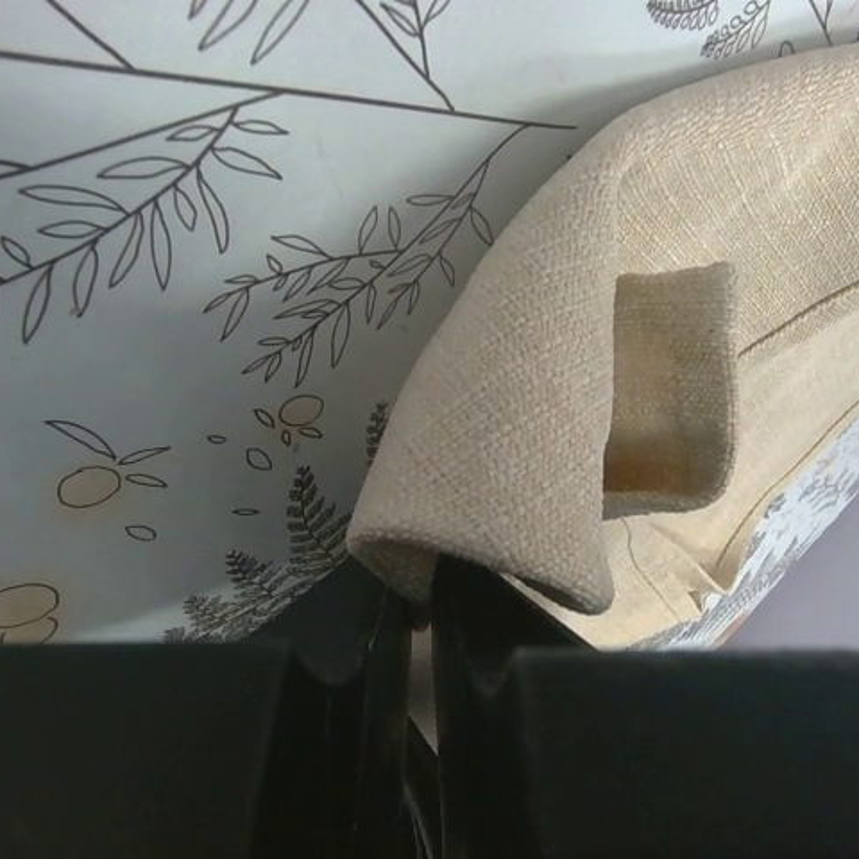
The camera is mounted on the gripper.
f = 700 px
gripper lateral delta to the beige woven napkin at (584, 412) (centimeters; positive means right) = 2.3
